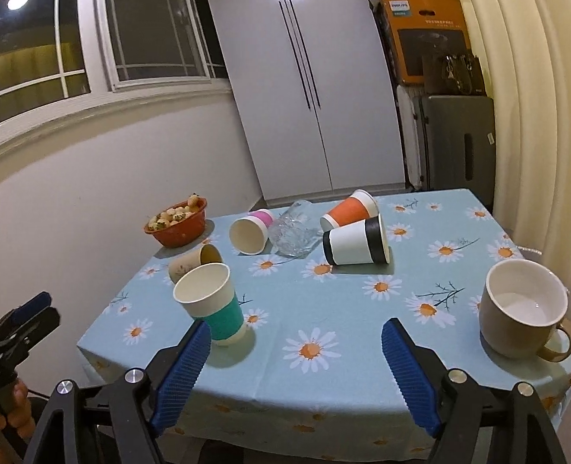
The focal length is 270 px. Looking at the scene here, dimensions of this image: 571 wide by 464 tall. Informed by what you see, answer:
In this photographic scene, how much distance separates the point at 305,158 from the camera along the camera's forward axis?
1.73 meters

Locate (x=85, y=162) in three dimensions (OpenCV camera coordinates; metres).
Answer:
(-0.659, -0.248, 0.672)

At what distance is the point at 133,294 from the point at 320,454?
0.48 meters

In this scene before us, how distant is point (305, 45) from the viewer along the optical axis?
1.34 metres

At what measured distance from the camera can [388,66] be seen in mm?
1285

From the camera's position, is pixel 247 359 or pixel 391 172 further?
pixel 391 172

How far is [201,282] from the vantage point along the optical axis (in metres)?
0.33

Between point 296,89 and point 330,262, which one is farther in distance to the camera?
point 296,89

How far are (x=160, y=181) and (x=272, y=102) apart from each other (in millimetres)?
944

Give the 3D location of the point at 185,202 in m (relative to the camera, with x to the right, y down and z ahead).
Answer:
(-0.290, -0.090, 0.734)

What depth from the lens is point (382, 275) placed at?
14.16 inches

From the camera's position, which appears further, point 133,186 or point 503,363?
point 133,186

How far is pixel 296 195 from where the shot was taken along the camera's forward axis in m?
1.88

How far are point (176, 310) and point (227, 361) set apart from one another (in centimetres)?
16.6

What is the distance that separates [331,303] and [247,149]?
65.65 inches

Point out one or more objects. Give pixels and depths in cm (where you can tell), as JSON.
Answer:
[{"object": "orange cup", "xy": [349, 213], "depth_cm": 44.5}, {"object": "brown paper cup", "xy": [194, 262]}, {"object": "blue daisy tablecloth", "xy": [341, 314], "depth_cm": 31.7}, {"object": "pink-bottomed cup", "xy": [250, 233], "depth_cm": 49.6}, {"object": "black-and-white cup", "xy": [357, 241], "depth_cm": 36.3}, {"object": "teal-banded paper cup", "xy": [211, 303], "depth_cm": 27.6}]

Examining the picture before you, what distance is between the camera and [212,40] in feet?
4.69

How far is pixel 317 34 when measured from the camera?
1.29 metres
